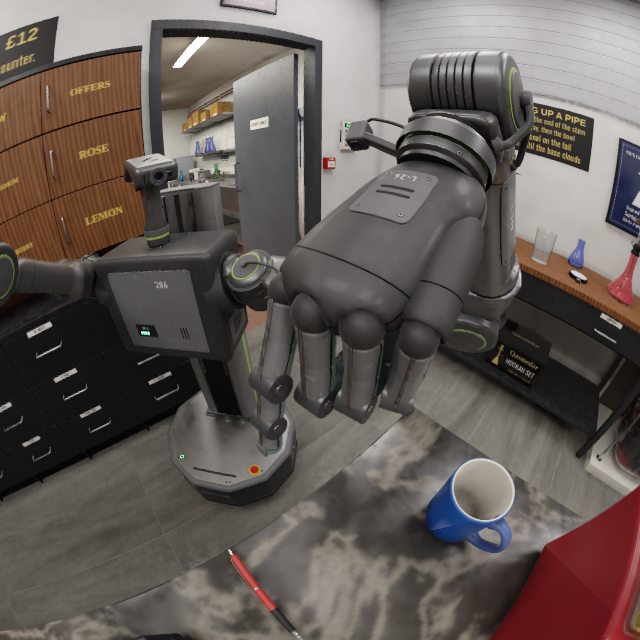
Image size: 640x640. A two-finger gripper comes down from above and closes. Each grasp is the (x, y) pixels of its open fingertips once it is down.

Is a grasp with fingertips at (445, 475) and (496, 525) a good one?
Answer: Yes

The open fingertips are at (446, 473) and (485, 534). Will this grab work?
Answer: Yes

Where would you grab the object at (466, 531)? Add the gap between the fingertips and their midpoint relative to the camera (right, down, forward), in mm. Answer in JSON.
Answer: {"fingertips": [[449, 472], [495, 526]], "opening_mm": 90, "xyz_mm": [169, 199, 235]}

